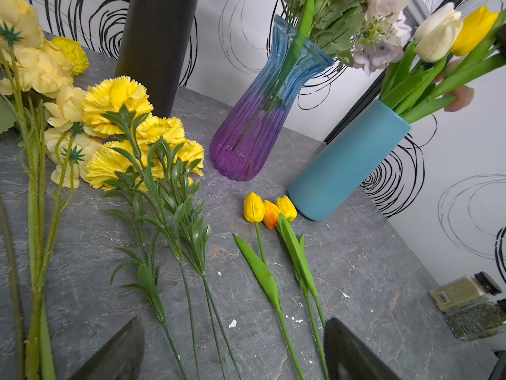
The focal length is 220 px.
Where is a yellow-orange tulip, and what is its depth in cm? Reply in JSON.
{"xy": [253, 204], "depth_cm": 34.4}
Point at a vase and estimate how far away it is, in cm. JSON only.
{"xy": [242, 142], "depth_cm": 36.3}
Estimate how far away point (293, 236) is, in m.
0.33
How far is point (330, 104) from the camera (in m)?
0.80
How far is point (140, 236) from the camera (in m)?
0.23
